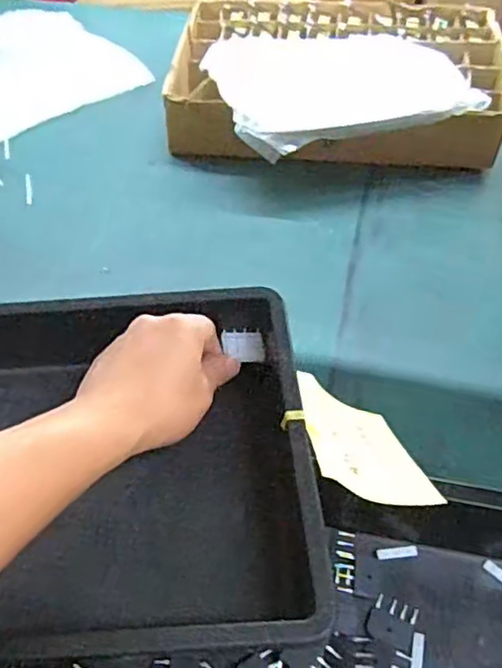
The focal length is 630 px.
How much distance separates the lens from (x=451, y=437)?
1.741 feet

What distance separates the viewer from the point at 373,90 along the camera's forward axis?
746 mm

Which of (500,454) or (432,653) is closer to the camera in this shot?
(432,653)

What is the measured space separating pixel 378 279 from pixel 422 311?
5.7cm

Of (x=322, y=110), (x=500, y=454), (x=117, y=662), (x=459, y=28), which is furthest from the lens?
(x=459, y=28)

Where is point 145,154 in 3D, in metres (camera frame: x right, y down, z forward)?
(-0.136, -0.225, 0.814)

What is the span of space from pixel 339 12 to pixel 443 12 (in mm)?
137

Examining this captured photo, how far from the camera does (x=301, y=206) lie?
74.7 centimetres

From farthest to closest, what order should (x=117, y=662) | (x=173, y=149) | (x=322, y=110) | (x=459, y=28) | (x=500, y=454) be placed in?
(x=459, y=28) > (x=173, y=149) > (x=322, y=110) > (x=500, y=454) > (x=117, y=662)

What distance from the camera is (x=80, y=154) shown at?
810mm

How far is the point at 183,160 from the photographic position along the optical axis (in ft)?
2.651

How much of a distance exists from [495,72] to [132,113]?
18.07 inches

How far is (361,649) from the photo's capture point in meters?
0.410

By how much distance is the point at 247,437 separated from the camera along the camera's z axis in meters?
0.431

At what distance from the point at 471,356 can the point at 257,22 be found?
56.7 cm

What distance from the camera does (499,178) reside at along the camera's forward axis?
0.796 metres

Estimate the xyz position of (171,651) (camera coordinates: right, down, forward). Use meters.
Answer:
(-0.053, 0.211, 0.397)

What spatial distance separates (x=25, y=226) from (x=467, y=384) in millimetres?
506

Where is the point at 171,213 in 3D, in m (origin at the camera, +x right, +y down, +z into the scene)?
(-0.096, -0.140, 0.754)

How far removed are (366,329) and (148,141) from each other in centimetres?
40.7

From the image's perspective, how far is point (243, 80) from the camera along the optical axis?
767mm

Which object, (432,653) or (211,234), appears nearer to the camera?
(432,653)

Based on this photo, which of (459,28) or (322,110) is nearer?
(322,110)
